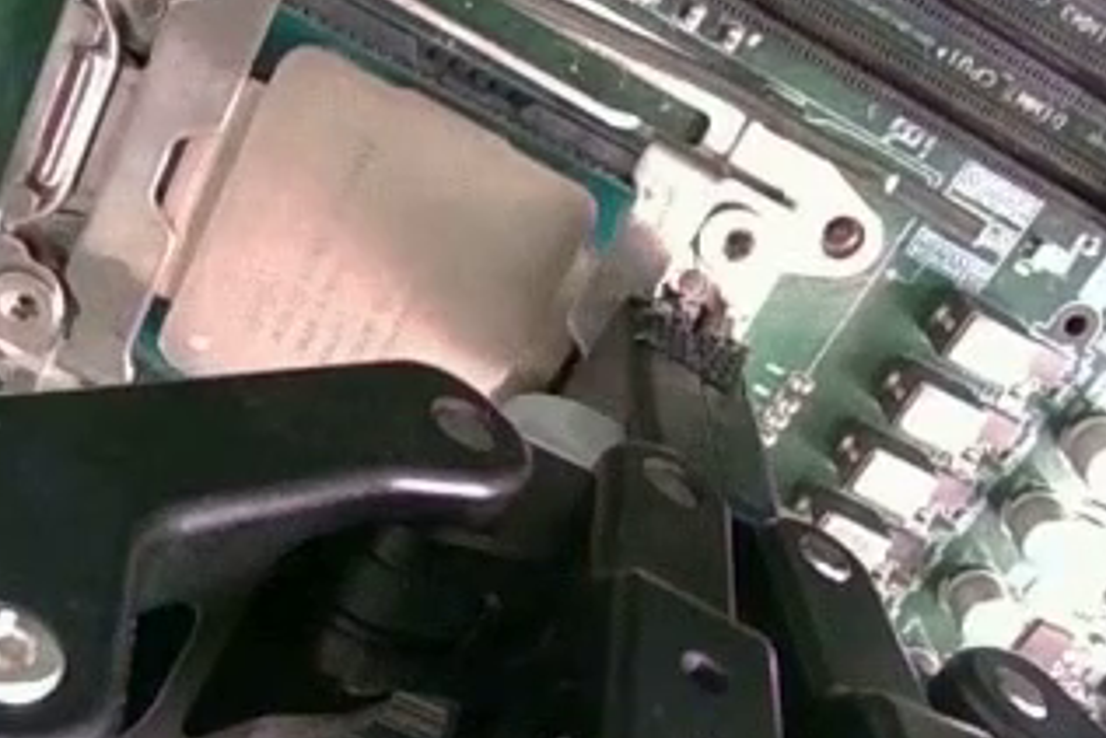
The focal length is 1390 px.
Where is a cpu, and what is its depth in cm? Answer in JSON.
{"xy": [355, 239], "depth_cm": 15.6}
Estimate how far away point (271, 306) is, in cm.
16.0
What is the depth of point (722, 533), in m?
0.118
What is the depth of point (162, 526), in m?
0.086
